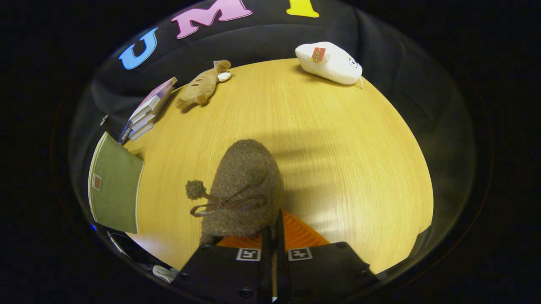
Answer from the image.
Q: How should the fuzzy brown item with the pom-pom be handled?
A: Gently, without pulling the pom-pom
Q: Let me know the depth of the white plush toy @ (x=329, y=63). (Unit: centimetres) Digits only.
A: 24.0
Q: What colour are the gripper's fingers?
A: Orange
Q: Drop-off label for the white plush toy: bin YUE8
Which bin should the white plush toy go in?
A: Bin YUE8
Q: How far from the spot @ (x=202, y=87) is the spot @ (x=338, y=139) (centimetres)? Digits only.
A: 38.7
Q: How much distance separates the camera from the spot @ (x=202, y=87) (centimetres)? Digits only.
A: 31.4
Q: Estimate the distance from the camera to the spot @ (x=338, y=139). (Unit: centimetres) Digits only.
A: 21.2
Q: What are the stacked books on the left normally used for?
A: They are normally used for reading.
